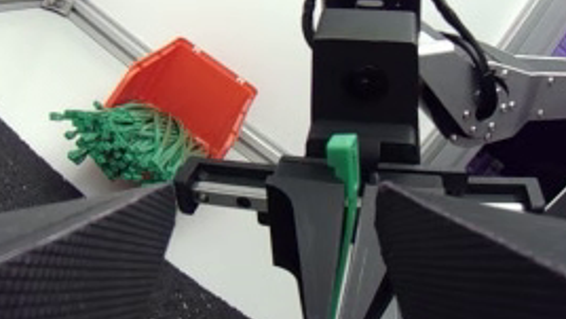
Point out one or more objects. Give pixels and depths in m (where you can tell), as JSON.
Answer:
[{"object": "red box", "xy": [182, 94], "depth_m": 0.703}, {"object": "tie", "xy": [345, 148]}]

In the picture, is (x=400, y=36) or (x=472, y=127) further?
(x=472, y=127)

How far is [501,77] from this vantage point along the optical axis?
268mm

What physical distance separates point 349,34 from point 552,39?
0.654m

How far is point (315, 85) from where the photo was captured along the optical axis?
0.645 feet

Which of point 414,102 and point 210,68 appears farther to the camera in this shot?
point 210,68

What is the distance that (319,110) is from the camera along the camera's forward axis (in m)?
0.205

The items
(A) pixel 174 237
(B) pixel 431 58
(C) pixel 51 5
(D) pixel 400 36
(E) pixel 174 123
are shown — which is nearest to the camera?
(D) pixel 400 36

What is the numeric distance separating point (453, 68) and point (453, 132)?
0.148ft

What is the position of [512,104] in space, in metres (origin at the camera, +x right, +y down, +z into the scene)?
(0.147, -0.030, 0.281)

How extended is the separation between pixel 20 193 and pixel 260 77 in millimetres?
484

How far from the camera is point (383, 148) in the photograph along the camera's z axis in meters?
0.198

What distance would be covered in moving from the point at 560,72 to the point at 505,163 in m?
1.509

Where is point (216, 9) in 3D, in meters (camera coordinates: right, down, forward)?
(-0.113, -0.251, 0.775)

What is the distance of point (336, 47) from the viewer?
18.3 centimetres

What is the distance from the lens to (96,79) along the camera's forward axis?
0.687 m

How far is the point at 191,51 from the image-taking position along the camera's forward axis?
0.691m

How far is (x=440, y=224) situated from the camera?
2.57 inches
